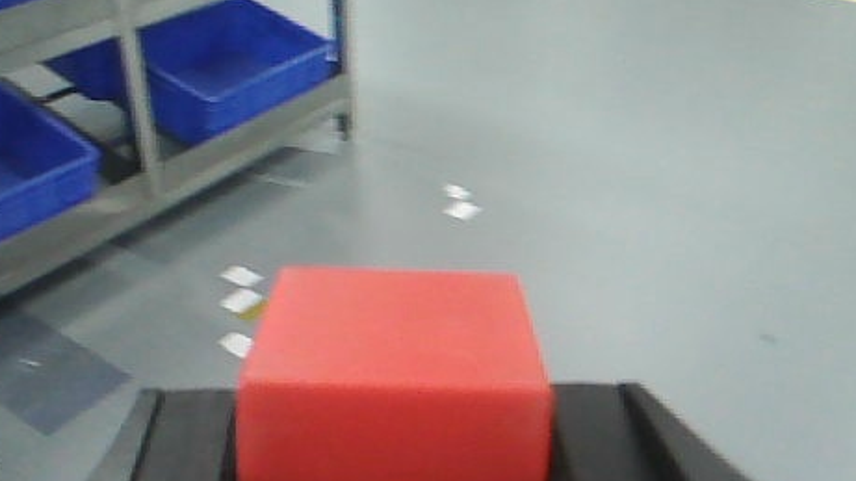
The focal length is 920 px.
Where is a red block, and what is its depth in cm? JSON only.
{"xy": [394, 420], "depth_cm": 10.3}
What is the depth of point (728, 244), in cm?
186.1
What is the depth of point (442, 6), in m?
3.099
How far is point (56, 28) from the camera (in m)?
1.546
